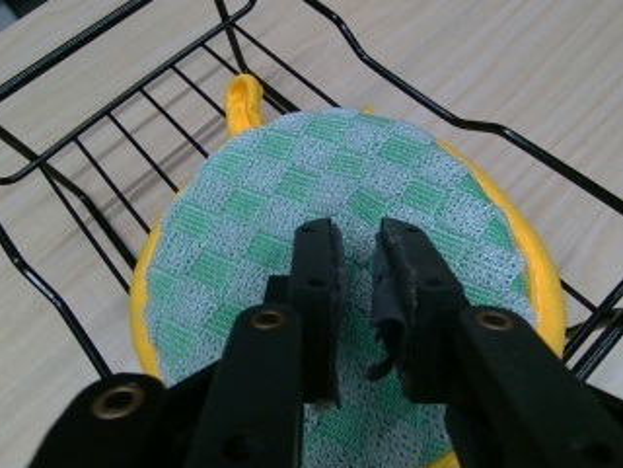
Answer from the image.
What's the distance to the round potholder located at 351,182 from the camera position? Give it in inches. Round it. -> Depth: 5 in.
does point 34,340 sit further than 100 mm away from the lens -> yep
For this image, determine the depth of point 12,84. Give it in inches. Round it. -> Close to 6 in.
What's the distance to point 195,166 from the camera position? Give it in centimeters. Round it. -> About 21 cm from the camera.
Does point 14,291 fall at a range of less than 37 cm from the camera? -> yep
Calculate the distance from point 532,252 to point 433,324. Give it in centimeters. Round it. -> Roughly 5 cm.
